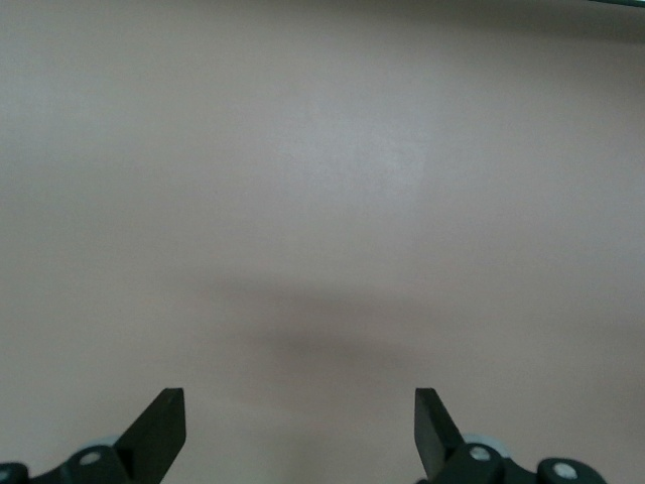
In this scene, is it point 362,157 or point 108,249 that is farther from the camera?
point 108,249

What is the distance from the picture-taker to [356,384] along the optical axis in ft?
2.107

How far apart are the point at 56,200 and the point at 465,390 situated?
0.741 m

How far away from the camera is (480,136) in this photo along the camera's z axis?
1.927 ft

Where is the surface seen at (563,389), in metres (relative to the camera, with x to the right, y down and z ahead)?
(0.382, 0.230, 0.620)

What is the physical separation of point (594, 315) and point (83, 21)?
3.028ft

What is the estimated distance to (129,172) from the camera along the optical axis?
2.066 ft

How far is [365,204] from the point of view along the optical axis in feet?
2.002

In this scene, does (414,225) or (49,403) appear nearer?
(414,225)

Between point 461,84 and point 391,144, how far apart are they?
0.135 meters

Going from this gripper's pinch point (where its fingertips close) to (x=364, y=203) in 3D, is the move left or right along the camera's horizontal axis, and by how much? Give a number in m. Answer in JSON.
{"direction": "right", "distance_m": 0.071}

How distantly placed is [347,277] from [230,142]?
0.282 m

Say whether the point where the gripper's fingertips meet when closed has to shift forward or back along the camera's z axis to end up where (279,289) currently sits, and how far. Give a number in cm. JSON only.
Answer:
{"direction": "forward", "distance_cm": 47.0}

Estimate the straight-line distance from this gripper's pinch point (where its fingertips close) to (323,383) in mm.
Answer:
509

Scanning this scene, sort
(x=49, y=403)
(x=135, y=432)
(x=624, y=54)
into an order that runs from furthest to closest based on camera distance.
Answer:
(x=49, y=403) → (x=624, y=54) → (x=135, y=432)

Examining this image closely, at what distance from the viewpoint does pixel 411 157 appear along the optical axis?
59.8 cm

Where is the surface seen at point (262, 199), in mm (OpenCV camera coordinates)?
(-100, -75, 620)

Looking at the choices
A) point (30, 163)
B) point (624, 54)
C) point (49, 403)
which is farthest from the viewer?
point (49, 403)

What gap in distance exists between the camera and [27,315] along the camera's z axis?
669 millimetres

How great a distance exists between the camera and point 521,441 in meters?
0.633

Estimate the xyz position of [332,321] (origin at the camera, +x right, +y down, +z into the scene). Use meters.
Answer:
(0.010, 0.121, 0.634)

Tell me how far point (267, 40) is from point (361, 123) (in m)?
0.191

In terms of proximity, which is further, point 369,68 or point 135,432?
point 369,68

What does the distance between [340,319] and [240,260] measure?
0.187 metres

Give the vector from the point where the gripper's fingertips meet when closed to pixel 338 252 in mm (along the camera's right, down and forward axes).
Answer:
(30, -52, 457)

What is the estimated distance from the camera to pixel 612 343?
23.92 inches

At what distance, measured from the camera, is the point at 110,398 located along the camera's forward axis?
2.216 ft
